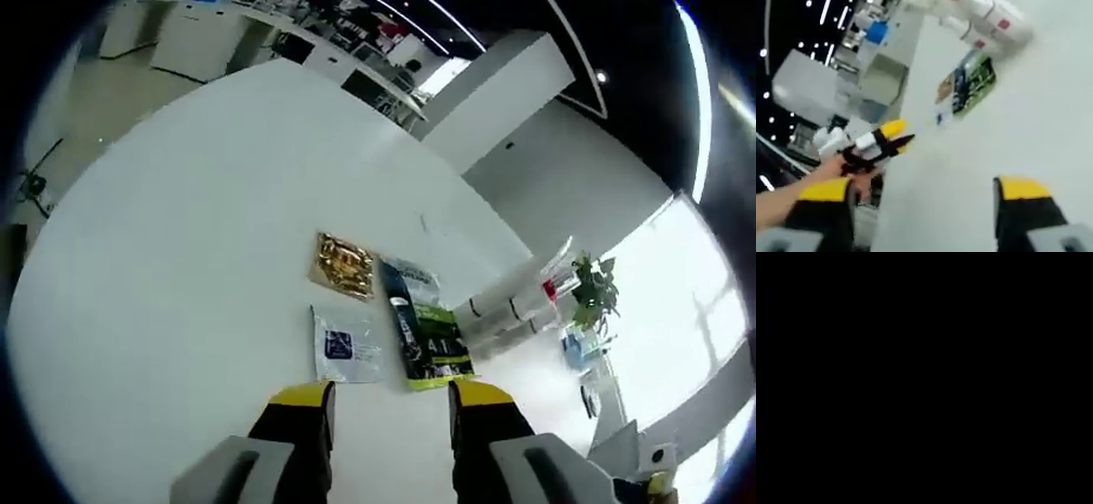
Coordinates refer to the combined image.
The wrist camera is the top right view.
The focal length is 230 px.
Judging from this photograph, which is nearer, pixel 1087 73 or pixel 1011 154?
pixel 1087 73

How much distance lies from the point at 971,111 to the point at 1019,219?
311 millimetres

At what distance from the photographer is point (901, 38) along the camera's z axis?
2768 mm

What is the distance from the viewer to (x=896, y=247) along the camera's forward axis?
42.5 centimetres

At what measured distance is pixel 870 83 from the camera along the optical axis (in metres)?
3.663

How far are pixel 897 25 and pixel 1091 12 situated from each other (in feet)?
8.963

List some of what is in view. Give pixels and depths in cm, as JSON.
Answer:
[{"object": "bottles", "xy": [975, 16], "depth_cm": 28.5}, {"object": "green pouch", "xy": [971, 82], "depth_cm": 40.6}]

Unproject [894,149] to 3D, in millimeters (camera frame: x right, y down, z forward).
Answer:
(-54, 44, 410)

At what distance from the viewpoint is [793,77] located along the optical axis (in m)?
4.046

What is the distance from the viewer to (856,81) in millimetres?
3891

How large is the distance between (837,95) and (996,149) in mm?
4498

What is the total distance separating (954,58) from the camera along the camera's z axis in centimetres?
52.6

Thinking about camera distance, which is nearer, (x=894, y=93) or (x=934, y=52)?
(x=934, y=52)

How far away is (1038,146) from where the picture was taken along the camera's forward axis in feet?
0.750

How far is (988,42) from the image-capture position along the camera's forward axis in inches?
12.62

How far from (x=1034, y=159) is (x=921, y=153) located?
0.300m

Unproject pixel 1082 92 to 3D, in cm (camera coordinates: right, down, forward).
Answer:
(16.3, -2.6, 19.1)

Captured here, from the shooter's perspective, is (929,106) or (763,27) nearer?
(929,106)
